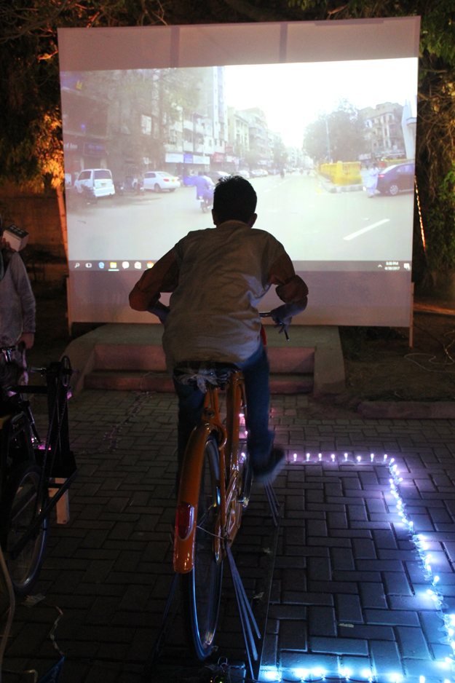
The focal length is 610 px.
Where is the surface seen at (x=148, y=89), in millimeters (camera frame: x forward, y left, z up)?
(8156, 1057, 3360)

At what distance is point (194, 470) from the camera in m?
2.39

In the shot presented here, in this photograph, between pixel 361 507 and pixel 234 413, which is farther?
pixel 361 507

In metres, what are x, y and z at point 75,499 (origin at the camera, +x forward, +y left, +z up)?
(4.34, 1.08, -1.12)

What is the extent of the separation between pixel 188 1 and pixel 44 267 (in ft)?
28.5

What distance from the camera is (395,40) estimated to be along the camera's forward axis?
745 centimetres

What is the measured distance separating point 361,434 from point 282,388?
1.57 meters

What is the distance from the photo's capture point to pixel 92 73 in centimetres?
814

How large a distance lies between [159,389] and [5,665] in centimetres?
454

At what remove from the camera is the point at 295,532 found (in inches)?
149

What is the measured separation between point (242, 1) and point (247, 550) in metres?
8.79

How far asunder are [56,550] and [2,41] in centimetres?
843

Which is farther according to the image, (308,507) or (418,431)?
(418,431)

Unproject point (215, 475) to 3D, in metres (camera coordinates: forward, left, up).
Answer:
(2.69, 0.05, -0.59)

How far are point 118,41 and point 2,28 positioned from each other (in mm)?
2651

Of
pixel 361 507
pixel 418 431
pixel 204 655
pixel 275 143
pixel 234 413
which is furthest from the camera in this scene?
pixel 275 143

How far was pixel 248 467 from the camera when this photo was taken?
3.46m

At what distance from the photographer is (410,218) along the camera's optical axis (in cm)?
784

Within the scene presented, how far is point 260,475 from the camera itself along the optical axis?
11.3 feet

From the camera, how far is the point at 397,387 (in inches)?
262

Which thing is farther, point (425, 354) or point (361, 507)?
point (425, 354)

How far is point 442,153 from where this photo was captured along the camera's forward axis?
10.3 m

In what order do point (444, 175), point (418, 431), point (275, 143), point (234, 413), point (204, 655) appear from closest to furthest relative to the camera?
point (204, 655) → point (234, 413) → point (418, 431) → point (275, 143) → point (444, 175)
